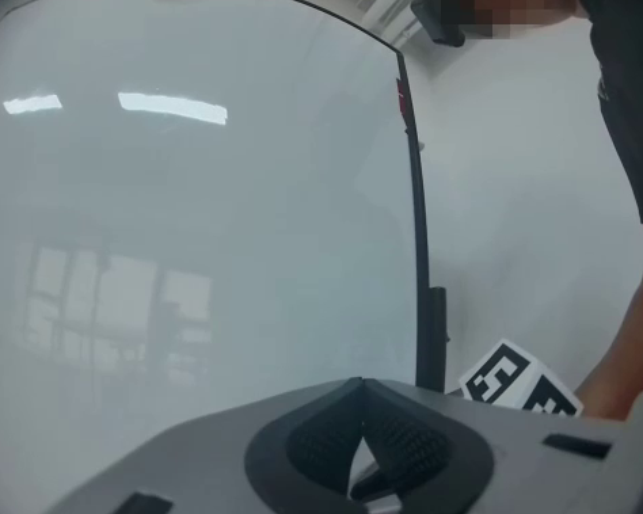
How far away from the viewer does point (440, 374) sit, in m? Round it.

0.19 m.

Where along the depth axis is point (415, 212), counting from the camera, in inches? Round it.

9 in.

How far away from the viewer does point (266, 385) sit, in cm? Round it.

15 cm.

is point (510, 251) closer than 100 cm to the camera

Yes.

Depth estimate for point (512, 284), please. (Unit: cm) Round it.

49 cm.

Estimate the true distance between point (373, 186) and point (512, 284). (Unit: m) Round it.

0.65 m.

